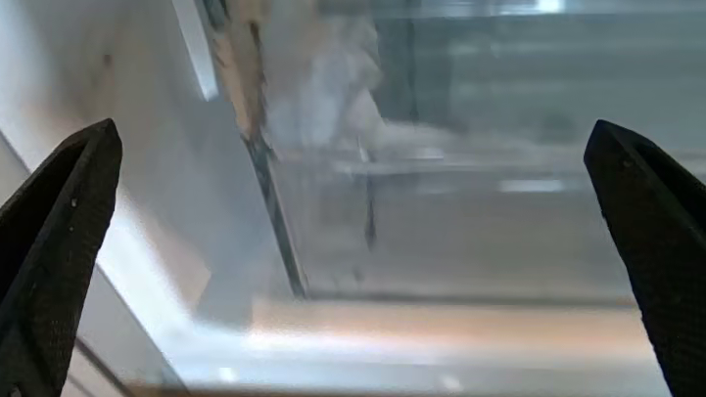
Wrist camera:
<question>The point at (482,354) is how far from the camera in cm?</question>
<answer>About 23.6 centimeters.</answer>
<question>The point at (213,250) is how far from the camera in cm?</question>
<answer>About 23.1 centimeters.</answer>
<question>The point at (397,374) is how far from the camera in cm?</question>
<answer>About 24.7 centimeters.</answer>
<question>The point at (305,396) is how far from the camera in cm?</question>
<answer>About 26.1 centimeters.</answer>
